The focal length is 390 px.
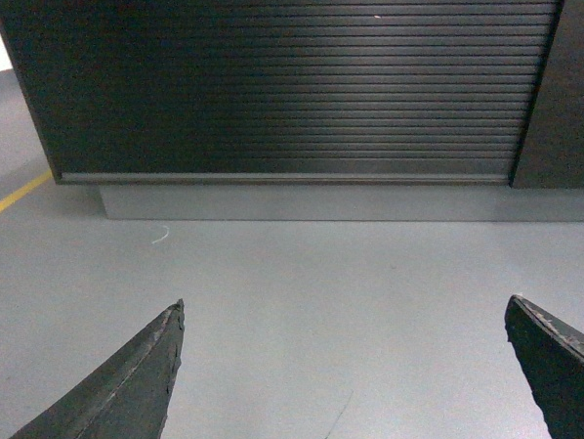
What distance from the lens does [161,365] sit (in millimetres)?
86

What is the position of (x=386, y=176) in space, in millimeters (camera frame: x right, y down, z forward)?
(272, -124, 1122)

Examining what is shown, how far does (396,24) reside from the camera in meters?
0.932

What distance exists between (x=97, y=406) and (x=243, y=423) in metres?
0.701

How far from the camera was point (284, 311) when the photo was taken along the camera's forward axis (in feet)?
3.027

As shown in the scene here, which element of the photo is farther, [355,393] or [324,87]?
[324,87]

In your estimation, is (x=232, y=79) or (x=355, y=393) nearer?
(x=355, y=393)

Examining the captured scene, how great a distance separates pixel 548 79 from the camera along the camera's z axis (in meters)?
0.942

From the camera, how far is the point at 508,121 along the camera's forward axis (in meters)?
1.007

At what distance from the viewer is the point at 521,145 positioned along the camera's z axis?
1027 mm

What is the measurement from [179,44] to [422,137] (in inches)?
26.61

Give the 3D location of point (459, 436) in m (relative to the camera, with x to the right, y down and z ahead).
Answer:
(0.284, 0.368, 0.648)

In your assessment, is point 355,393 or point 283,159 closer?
point 355,393

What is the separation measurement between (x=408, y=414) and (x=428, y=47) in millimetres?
822

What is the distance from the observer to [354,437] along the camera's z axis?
0.658 meters

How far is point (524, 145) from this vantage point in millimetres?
1020

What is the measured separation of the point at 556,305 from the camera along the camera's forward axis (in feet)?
2.962

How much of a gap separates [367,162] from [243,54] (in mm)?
436

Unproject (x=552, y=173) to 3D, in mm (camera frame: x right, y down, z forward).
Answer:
(714, -126, 1050)

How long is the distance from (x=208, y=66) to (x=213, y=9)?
0.136 metres

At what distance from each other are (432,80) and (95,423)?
3.511ft
